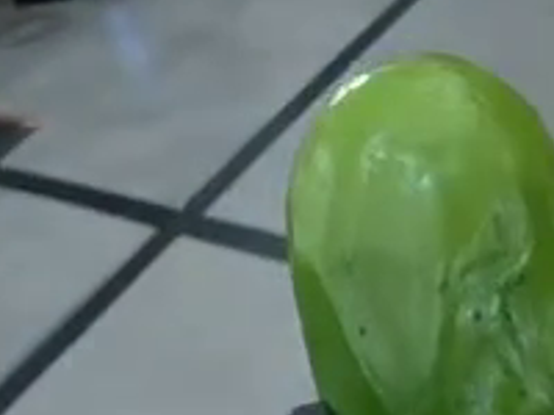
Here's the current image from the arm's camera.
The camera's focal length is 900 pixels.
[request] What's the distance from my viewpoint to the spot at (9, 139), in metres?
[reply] about 2.688 metres
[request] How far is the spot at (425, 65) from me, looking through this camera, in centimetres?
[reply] about 10.6 centimetres
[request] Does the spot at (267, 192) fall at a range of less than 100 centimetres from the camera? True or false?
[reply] false
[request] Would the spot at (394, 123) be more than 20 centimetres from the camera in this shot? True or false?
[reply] false
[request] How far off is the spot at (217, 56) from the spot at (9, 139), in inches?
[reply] about 24.8 inches
